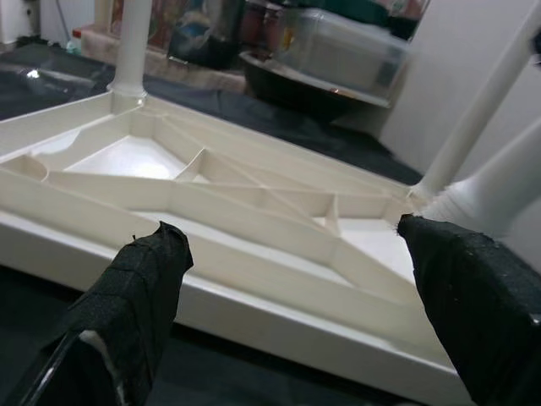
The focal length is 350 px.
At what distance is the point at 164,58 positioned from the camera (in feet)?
3.30

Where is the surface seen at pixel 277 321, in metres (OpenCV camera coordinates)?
(0.001, 0.067, 0.199)

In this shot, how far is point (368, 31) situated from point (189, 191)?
2.147 ft

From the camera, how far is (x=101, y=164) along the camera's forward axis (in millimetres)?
348

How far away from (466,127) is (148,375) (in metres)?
0.49

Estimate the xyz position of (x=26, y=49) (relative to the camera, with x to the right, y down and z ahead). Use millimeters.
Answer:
(-444, -275, 617)

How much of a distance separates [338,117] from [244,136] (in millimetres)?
441

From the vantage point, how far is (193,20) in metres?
0.98

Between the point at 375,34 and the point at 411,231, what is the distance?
80.2cm

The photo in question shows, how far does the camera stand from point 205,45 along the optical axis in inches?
40.38

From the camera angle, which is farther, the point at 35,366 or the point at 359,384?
the point at 359,384

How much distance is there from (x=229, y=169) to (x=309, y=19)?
53.1cm

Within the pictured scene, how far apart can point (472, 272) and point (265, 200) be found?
0.931 ft

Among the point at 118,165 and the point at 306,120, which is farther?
the point at 306,120

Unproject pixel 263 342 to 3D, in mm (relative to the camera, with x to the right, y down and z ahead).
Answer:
(-8, 82, 206)

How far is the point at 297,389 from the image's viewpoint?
204mm

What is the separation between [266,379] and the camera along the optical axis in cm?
20.4

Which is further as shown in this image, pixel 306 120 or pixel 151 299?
pixel 306 120

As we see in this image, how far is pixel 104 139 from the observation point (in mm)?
386

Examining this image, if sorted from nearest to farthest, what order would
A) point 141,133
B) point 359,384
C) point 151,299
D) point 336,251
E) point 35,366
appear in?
point 35,366 → point 151,299 → point 359,384 → point 336,251 → point 141,133

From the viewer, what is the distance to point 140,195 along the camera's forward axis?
0.29m

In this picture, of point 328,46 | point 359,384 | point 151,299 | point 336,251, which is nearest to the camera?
point 151,299

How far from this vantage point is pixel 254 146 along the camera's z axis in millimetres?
463
